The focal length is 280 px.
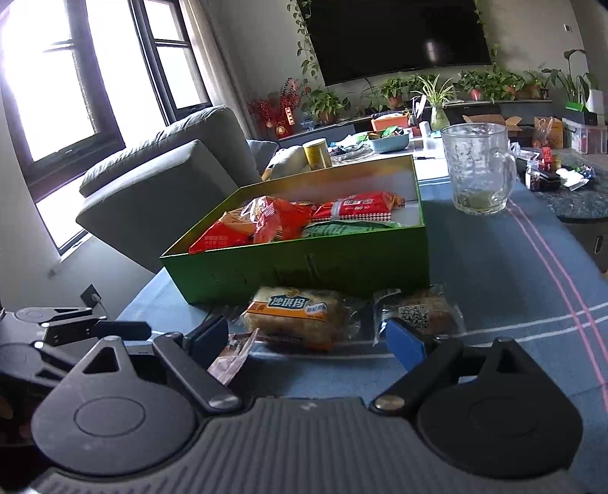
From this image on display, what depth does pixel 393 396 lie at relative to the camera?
58mm

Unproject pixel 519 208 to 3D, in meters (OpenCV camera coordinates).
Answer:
(0.248, -0.050, 0.259)

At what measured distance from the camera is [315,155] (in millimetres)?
923

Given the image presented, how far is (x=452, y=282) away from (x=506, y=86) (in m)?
2.47

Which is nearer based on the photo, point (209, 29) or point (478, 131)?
point (478, 131)

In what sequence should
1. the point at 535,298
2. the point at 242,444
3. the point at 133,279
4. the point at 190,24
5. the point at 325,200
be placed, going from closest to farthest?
the point at 242,444 → the point at 535,298 → the point at 325,200 → the point at 133,279 → the point at 190,24

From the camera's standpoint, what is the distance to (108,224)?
66.5 centimetres

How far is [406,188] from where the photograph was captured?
1.132 ft

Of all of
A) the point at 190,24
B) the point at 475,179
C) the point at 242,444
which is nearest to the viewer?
the point at 242,444

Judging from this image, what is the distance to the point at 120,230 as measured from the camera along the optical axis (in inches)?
27.15

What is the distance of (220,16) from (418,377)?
9.228 ft

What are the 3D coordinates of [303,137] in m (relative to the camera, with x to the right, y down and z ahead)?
(-0.029, -0.947, 2.205)

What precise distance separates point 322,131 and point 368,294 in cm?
219.8

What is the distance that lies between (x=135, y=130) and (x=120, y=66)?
465 millimetres

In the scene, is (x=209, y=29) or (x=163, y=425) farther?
(x=209, y=29)

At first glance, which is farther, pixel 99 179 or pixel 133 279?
pixel 133 279

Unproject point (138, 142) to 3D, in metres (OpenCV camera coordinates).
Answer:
(-0.458, -0.298, 0.626)

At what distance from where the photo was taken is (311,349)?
0.657ft

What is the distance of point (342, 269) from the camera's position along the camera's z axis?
206 mm

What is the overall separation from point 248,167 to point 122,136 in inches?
41.00

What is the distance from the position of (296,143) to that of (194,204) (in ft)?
5.96

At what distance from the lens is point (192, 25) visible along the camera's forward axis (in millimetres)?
1586

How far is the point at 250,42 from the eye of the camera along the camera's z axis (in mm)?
1938
